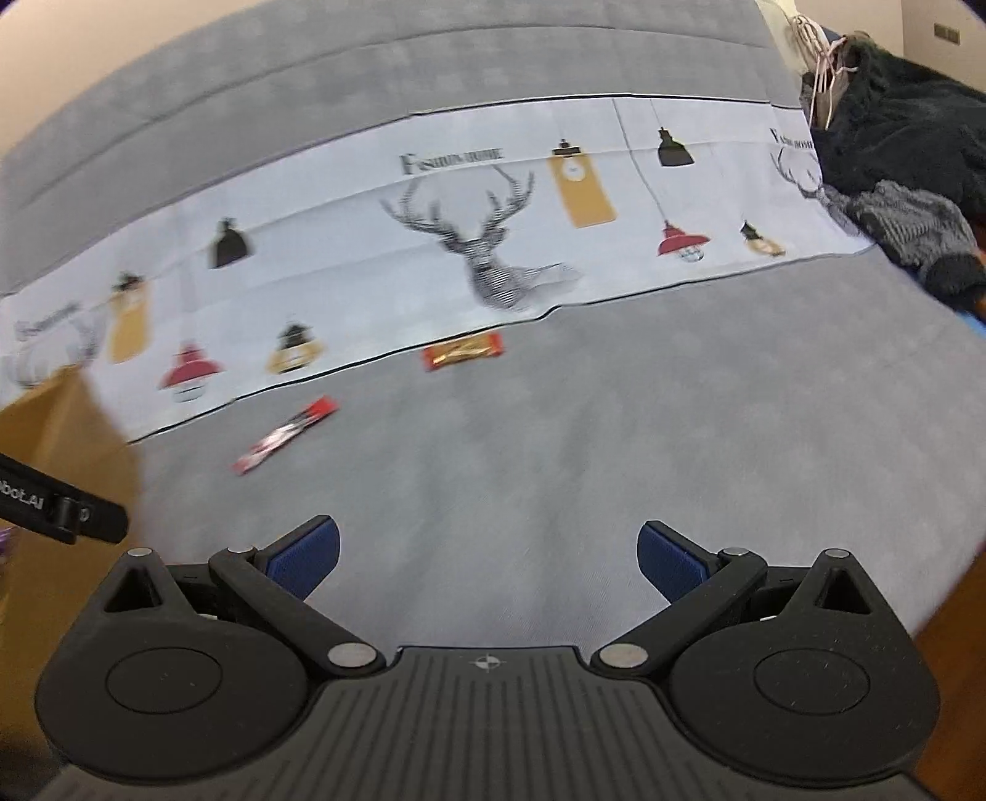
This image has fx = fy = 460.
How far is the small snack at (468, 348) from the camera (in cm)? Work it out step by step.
Actual size: about 7.6 cm
Endpoints: (423, 358), (502, 342)
Size in the image = sqrt((502 - 423)^2 + (358 - 342)^2) = 81 px
Distance from the camera = focal length * actual size / size in the image = 460 * 7.6 / 81 = 43.2 cm
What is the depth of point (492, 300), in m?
0.482
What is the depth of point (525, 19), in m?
0.462
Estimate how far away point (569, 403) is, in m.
0.364
